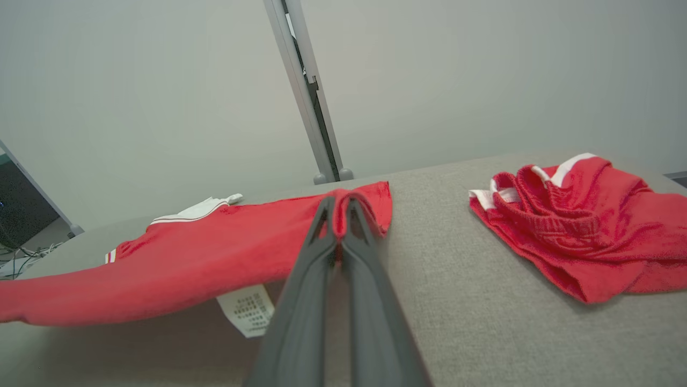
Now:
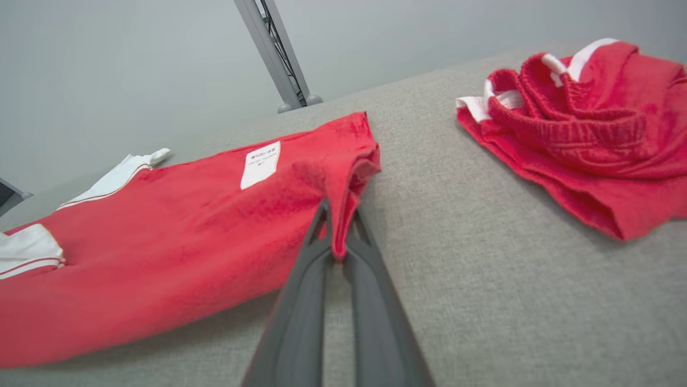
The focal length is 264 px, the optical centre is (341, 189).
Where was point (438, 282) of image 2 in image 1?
[453, 326]
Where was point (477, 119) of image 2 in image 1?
[485, 207]
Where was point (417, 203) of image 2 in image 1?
[438, 267]
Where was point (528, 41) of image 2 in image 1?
[535, 139]
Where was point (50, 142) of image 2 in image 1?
[114, 185]
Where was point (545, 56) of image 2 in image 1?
[533, 167]
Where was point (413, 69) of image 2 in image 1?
[433, 155]
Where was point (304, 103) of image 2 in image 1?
[337, 176]
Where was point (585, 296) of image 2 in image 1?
[563, 344]
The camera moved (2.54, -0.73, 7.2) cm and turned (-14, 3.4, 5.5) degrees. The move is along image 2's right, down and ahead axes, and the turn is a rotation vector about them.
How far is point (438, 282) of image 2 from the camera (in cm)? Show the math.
Same point in image 1: (453, 326)
Lens distortion: small
Corrected for the turn = (453, 326) rotated by (14, -3.4, -5.5) degrees = (435, 241)
Parallax in y = 241 − 282 = -41 px
Pixels from centre = 241 − 189 = 52 px
Depth = (focal length × move down − pixels from centre × move ahead) ÷ parallax = (264 × (-0.73) − 52 × 7.2) ÷ (-41) = (-192.72 − 374.4) ÷ (-41) = -567.12 ÷ (-41) = 13.8 cm
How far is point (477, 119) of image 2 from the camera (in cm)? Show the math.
Same point in image 1: (485, 207)
Lens distortion: small
Corrected for the turn = (485, 207) rotated by (14, -3.4, -5.5) degrees = (466, 129)
Parallax in x = 466 − 477 = -11 px
Pixels from centre = 466 − 341 = 125 px
Depth = (focal length × move right − pixels from centre × move ahead) ÷ parallax = (264 × 2.54 − 125 × 7.2) ÷ (-11) = (670.56 − 900) ÷ (-11) = -229.44 ÷ (-11) = 20.9 cm
